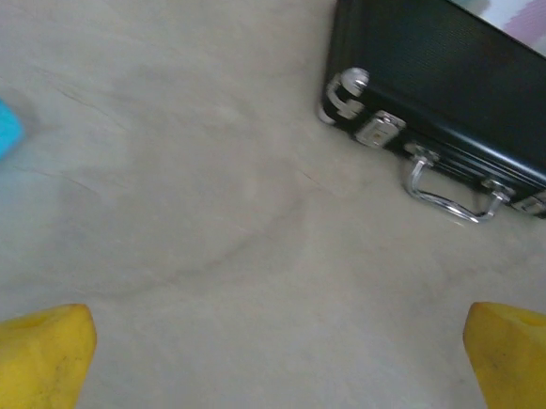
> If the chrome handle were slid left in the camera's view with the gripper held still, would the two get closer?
yes
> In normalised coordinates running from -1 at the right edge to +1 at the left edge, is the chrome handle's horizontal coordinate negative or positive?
negative
